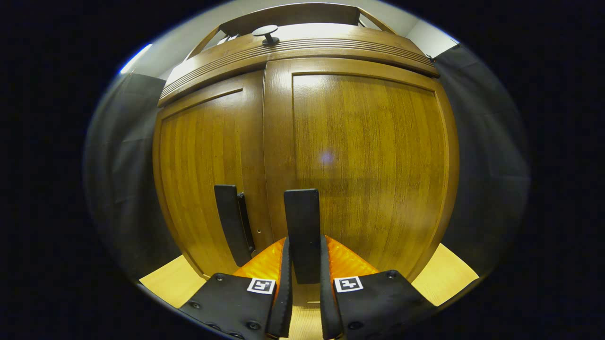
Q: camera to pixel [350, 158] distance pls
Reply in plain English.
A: Pixel [350, 158] appears at a camera distance of 16.8 cm.
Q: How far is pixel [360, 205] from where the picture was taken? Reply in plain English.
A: The camera depth at pixel [360, 205] is 17.0 cm.
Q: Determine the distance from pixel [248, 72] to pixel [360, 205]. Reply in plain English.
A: The distance from pixel [248, 72] to pixel [360, 205] is 26.0 cm.
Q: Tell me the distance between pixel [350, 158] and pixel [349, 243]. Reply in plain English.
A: Pixel [350, 158] and pixel [349, 243] are 12.8 cm apart.
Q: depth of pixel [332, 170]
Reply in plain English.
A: The camera depth at pixel [332, 170] is 17.1 cm.
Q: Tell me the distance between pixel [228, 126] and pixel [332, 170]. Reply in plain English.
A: In the real scene, pixel [228, 126] and pixel [332, 170] are separated by 15.4 cm, point to point.
